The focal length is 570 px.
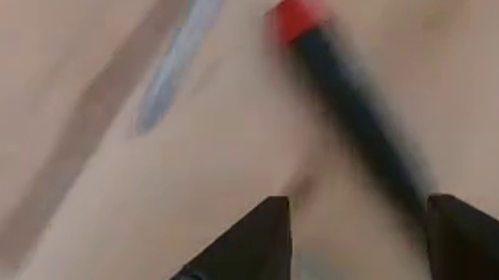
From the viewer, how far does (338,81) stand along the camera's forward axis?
0.14 meters

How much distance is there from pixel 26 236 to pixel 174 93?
4.9 cm

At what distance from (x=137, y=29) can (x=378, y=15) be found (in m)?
0.07

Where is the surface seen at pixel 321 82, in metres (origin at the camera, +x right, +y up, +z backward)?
(0.019, 0.015, -0.149)

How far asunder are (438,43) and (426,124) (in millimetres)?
24

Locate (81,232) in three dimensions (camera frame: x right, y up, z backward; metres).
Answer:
(-0.040, -0.022, -0.143)

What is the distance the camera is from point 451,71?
0.504 feet

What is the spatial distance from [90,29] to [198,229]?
0.06 metres

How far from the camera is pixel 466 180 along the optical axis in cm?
15.0

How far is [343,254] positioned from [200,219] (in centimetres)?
3.8

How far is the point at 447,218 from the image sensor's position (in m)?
0.09

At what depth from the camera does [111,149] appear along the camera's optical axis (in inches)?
5.73

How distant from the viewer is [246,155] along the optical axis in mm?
147

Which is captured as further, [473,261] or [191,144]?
[191,144]

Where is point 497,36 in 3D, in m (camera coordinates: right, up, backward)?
(0.072, 0.030, -0.156)

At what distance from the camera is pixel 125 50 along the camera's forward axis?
14.9cm

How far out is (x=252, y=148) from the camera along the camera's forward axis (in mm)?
148

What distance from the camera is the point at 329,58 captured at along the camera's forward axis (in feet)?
0.45

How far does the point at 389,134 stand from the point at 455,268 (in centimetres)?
6.1

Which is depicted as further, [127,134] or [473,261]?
[127,134]
